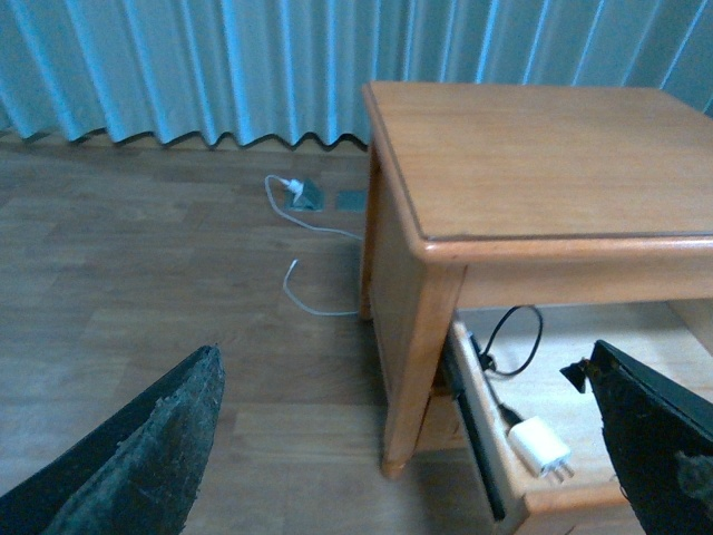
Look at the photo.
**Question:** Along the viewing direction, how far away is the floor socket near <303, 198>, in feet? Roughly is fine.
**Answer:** 4 feet

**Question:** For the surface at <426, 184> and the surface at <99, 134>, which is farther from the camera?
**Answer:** the surface at <99, 134>

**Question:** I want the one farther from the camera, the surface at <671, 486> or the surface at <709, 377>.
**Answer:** the surface at <709, 377>

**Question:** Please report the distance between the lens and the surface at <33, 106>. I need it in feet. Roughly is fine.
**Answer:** 5 feet

